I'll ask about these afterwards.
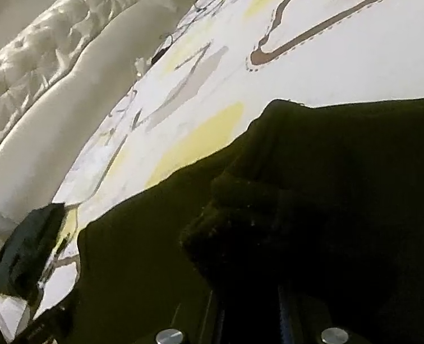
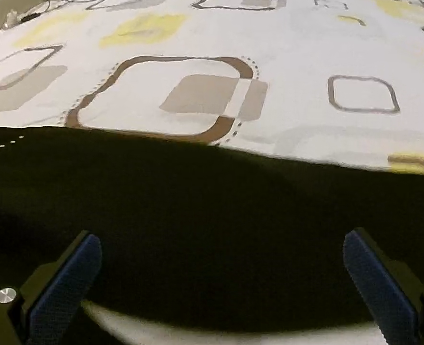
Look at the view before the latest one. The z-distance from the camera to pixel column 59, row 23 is 1332 mm.
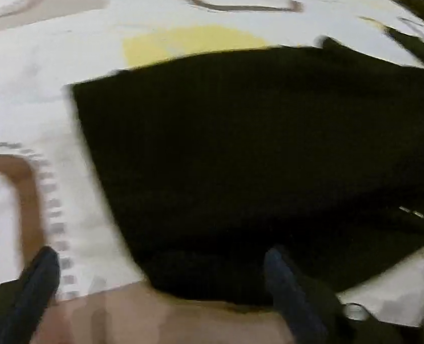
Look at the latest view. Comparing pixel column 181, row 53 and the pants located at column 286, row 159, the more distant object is pixel column 181, row 53.
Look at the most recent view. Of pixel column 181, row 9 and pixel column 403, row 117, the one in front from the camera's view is pixel column 403, row 117.
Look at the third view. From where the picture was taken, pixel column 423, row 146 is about 253 mm away.
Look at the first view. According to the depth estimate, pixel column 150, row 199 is 336 mm from the camera.
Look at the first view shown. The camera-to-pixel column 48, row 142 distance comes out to 1123 mm.
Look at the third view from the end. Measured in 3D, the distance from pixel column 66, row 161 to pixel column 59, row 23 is 673 mm.
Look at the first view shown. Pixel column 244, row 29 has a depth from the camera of 642 mm.
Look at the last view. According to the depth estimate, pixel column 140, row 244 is 156 mm from the camera.
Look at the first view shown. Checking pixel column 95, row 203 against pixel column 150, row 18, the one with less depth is pixel column 95, row 203.
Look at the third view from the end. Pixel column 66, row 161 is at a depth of 1138 mm.
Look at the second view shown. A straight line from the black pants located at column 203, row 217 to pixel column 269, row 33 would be 486 mm long.
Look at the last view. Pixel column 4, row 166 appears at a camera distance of 183 mm.
